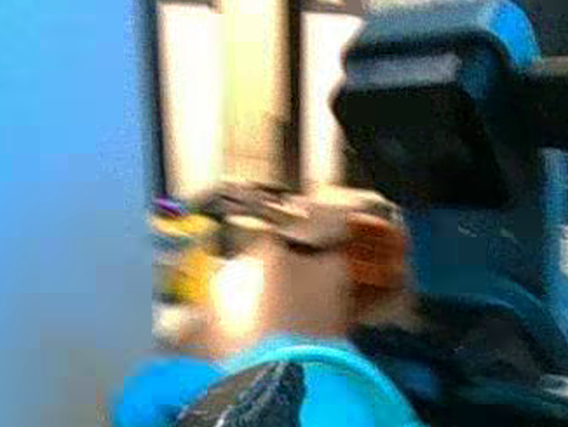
Prompt: How far is pixel 521,258 to pixel 473,122? Report lengths in m.
Response: 0.050

Prompt: How far is pixel 384,333 to pixel 391,175? Report lengths in m.
Response: 0.042

Prompt: How far is pixel 520,201 to pixel 513,211? Report lengths in m.
Response: 0.004

Prompt: Pixel 384,333: less than 0.4 metres from camera? Reply YES or NO.
Response: YES

Prompt: Find the distance between pixel 391,175 and the camera. Report lengths in m.
Response: 0.183

Prompt: Compute the depth of pixel 473,122 in camera coordinates. Report lengths in m.
Response: 0.157

Prompt: Quick one: depth of pixel 513,122? Report lengths in m.
Response: 0.164

Prompt: how far away is pixel 520,201 from the camera in this shot
Report lengths in m.
Response: 0.177

